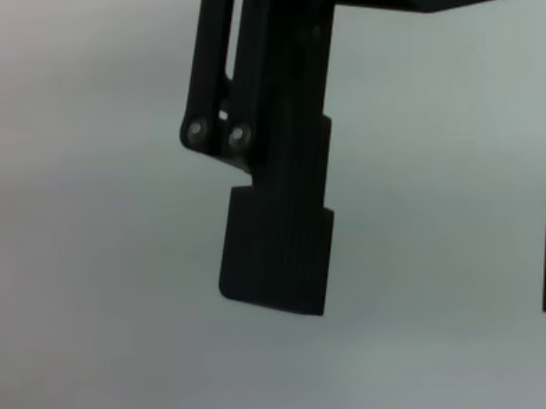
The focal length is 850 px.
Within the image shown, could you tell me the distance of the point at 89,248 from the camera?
0.915 feet

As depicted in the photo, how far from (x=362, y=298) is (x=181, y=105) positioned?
0.110 metres

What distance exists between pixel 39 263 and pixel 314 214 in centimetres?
15.3

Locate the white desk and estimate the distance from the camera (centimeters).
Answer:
(49, 100), 32.8 centimeters

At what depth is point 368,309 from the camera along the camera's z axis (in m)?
0.249

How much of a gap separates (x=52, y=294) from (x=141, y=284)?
0.028 meters

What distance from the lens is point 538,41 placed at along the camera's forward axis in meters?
0.311

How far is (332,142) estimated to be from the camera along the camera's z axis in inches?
11.54

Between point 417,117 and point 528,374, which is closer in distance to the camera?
point 528,374

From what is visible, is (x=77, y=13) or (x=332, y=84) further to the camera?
(x=77, y=13)

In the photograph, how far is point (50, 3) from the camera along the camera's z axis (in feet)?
1.204

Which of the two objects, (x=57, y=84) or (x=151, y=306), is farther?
(x=57, y=84)

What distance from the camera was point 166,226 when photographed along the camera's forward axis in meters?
0.280

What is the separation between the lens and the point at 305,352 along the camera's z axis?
0.243 m

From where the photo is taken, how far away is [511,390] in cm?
22.6

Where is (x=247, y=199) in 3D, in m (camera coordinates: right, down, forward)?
(-0.005, -0.001, 0.149)

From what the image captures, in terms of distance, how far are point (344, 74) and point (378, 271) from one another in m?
0.090

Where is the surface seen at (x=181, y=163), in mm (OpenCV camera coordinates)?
(-32, -14, 297)
